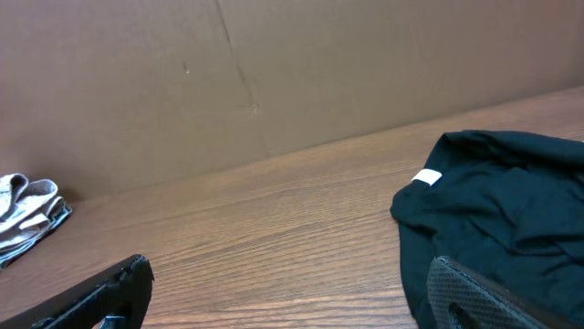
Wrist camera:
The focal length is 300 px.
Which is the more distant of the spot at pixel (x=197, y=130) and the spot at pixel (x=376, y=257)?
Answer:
The spot at pixel (x=197, y=130)
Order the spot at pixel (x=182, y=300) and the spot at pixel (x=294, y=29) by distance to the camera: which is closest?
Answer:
The spot at pixel (x=182, y=300)
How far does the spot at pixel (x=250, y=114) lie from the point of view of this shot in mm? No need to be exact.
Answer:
~611 mm
